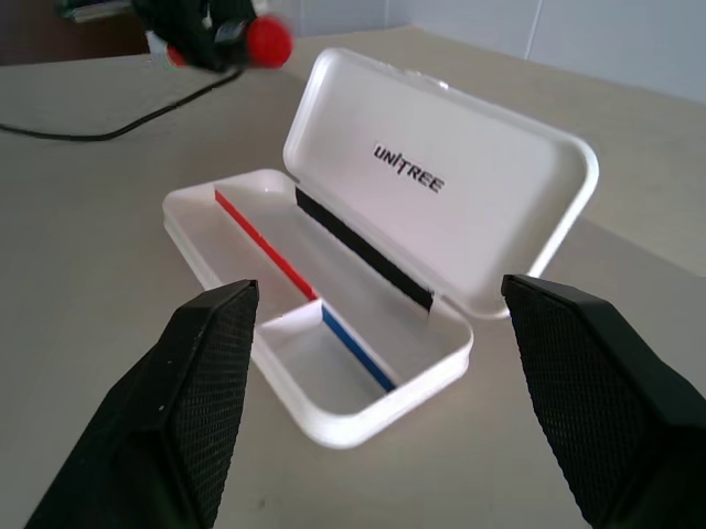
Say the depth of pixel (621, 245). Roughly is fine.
11 inches

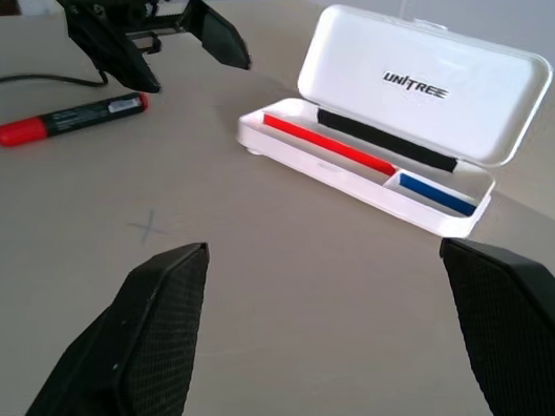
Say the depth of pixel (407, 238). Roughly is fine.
11 inches

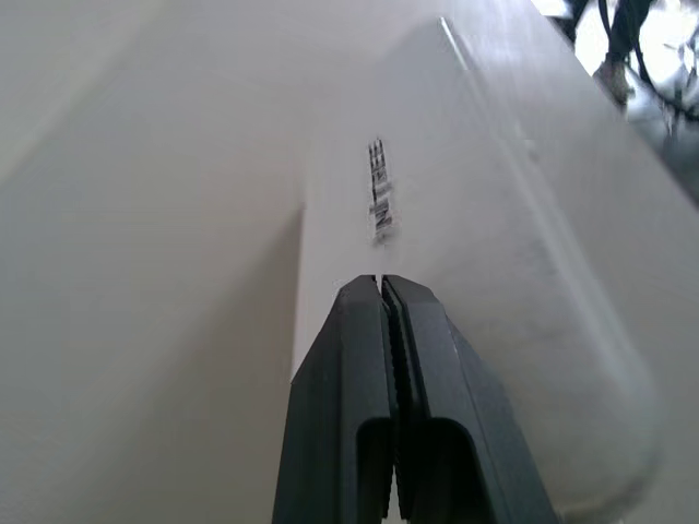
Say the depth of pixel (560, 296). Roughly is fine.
3 inches

